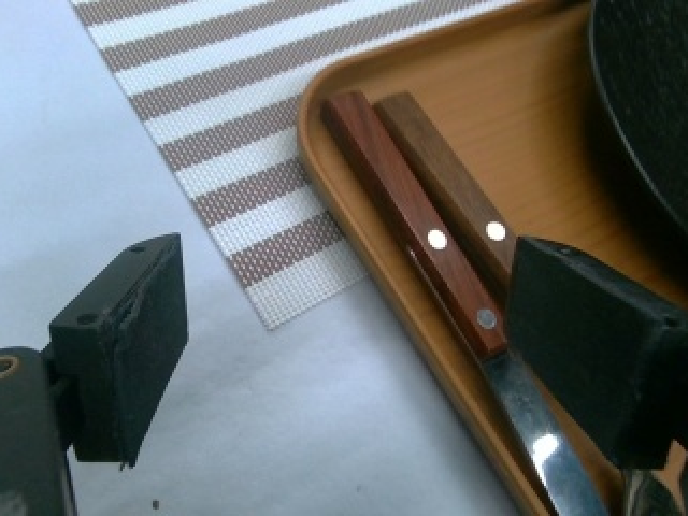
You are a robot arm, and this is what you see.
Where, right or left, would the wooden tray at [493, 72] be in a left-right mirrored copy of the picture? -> left
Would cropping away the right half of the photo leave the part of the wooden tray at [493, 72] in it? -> no
